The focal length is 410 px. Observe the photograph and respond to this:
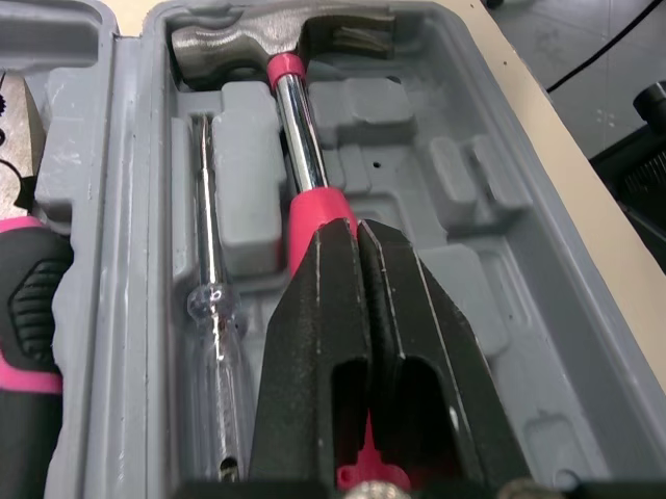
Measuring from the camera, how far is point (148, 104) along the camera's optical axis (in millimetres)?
122

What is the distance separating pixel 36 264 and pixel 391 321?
8.7cm

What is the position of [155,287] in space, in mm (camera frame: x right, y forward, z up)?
(-42, 95, -9)

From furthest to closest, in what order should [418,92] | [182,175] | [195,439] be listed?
[418,92] > [182,175] > [195,439]

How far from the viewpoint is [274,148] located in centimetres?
12.4

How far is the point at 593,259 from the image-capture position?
132mm

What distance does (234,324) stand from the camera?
0.095 m

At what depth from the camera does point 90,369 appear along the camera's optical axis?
0.276ft

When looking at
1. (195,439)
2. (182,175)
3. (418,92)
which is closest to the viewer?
(195,439)

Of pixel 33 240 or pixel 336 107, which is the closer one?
pixel 33 240

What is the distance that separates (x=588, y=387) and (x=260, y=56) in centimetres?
13.9

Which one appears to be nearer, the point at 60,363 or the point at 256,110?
the point at 60,363

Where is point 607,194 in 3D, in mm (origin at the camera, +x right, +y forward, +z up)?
(101, 147, 19)

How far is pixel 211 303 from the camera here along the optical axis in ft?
0.319

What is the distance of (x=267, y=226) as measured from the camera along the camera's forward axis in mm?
109

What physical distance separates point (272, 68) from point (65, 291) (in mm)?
90

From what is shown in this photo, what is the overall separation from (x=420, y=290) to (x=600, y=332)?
72mm

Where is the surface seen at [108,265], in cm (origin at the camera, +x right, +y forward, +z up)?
(-5.4, 9.8, -0.4)

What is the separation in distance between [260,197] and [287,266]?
2.1 centimetres

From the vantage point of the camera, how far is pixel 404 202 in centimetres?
12.9

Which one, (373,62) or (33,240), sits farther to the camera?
(373,62)

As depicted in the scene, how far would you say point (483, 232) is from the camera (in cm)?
12.5

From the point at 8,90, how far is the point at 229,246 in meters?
0.085
